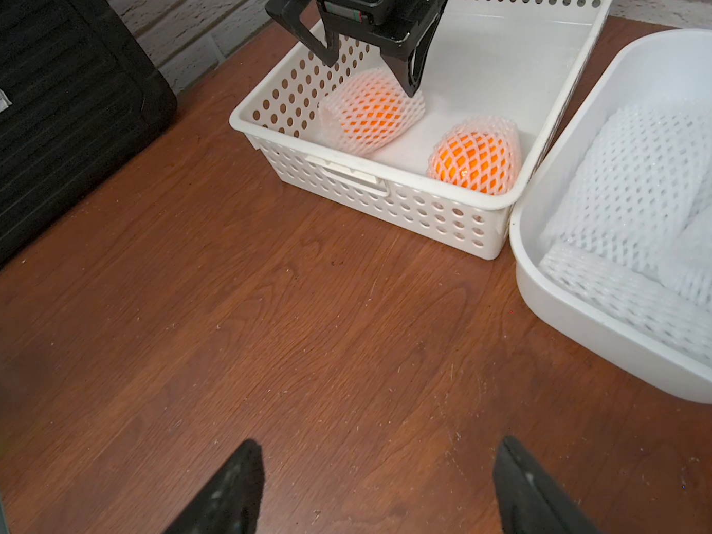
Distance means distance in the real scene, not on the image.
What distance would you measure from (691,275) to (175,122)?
562mm

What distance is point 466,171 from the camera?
254 millimetres

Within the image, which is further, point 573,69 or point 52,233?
point 52,233

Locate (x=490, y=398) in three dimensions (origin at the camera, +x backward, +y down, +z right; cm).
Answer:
(-22.3, 8.0, 8.9)

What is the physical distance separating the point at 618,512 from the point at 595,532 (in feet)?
0.57

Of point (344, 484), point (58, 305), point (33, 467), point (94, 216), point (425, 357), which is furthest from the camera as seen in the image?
point (94, 216)

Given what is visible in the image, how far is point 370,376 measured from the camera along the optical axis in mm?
252

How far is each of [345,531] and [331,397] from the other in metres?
0.07

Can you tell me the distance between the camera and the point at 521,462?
7.9 centimetres

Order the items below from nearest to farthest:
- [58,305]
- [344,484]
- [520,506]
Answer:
[520,506], [344,484], [58,305]

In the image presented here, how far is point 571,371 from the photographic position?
0.708 feet

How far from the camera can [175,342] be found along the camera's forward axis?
314 millimetres

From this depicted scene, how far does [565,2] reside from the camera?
36.0cm

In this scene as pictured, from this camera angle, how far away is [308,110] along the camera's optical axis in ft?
1.23

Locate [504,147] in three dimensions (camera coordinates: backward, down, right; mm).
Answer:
(-253, -85, 113)

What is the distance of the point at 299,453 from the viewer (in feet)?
0.79

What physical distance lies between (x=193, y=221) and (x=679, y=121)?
44.3 cm

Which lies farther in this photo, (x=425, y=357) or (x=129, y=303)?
(x=129, y=303)

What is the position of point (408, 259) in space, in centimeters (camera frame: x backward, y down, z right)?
(-28.9, -0.6, 4.5)

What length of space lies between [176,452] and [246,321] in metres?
0.10

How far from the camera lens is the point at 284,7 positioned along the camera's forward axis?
0.801ft

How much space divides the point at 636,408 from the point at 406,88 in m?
0.27

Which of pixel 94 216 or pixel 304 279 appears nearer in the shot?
pixel 304 279
